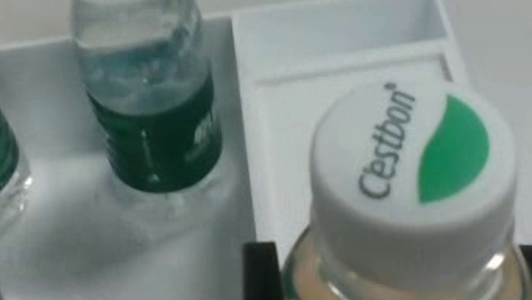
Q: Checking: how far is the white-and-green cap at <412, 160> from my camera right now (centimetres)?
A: Somewhere near 14 cm.
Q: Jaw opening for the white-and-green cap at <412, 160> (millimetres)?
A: My estimate is 30 mm.
